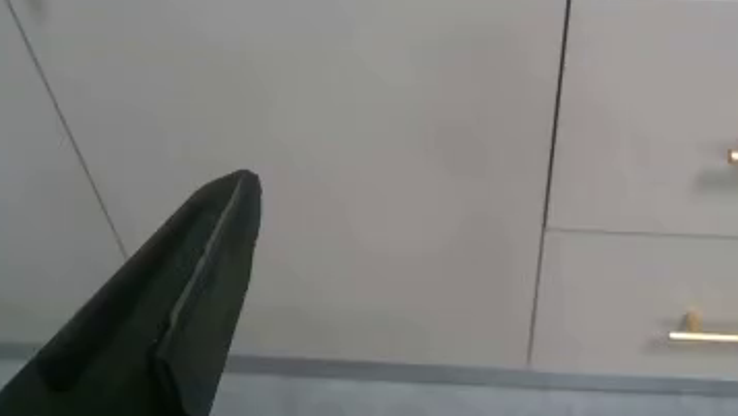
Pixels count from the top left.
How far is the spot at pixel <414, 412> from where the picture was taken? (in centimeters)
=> I'd say 79.9 centimeters.
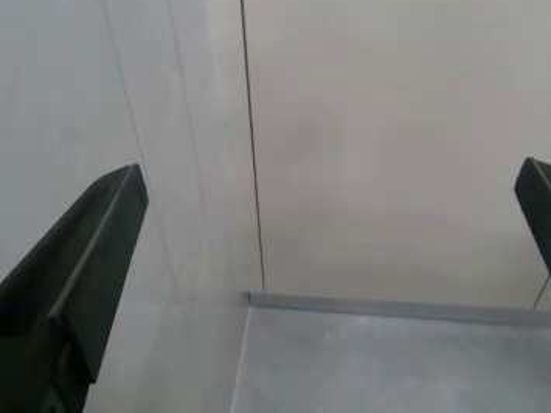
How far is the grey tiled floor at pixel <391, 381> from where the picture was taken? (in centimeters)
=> I'd say 75.5 centimeters.
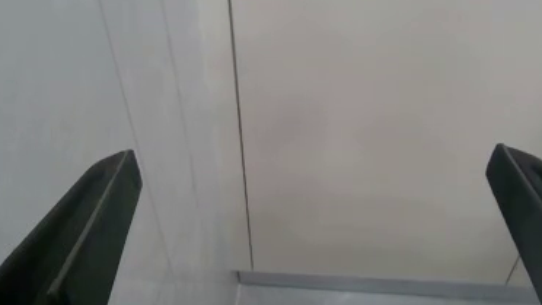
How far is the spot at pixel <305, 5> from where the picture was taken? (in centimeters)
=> I'd say 49.4 centimeters.
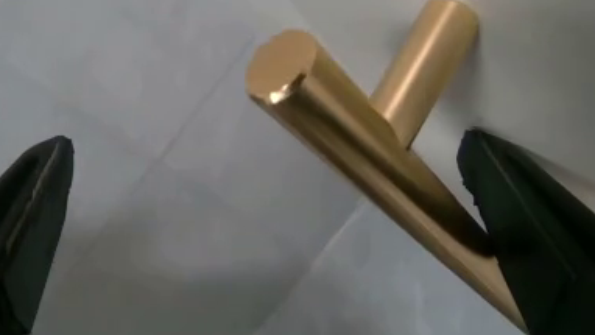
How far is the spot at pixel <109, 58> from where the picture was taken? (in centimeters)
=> I'd say 54.6 centimeters.
